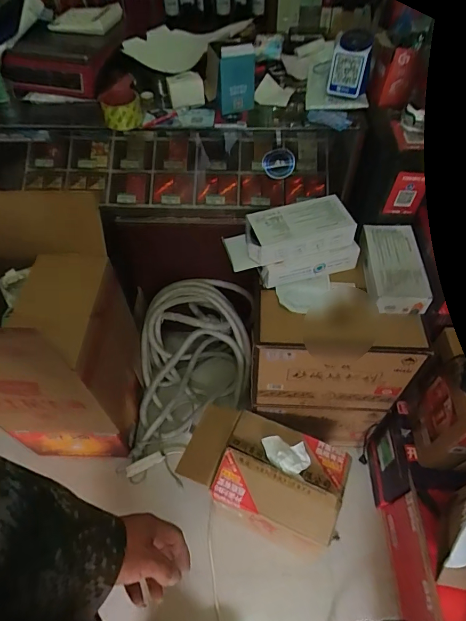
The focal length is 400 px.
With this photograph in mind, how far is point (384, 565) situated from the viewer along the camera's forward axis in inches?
41.90

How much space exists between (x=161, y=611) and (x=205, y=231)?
3.453 ft

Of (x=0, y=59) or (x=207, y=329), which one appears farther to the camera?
(x=207, y=329)

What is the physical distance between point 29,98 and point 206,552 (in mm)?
1295

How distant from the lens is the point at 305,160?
1.14 meters

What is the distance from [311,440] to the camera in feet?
3.44

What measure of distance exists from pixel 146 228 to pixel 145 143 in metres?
0.24

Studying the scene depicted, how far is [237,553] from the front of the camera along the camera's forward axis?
1160mm

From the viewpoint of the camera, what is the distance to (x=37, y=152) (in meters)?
1.10

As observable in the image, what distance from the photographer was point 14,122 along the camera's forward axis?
918 millimetres

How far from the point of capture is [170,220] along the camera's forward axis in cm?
114.9

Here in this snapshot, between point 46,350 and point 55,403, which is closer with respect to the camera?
point 46,350

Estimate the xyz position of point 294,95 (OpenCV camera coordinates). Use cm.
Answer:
(14.7, -51.8, 95.5)

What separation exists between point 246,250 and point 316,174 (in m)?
0.39

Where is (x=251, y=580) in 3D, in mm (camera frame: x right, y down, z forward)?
(52, 767, 1127)

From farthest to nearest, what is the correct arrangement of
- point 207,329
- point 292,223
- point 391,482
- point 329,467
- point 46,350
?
point 207,329 → point 391,482 → point 329,467 → point 292,223 → point 46,350

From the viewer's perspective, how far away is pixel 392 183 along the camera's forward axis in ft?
2.95

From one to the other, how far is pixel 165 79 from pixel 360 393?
2.999 feet

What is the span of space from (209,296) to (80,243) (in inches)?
19.00

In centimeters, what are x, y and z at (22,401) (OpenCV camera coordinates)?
(-48.4, 21.0, 91.3)

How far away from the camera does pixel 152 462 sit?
1266 mm

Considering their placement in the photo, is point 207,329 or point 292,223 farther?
point 207,329

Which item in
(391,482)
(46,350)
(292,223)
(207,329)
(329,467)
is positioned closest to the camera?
(46,350)
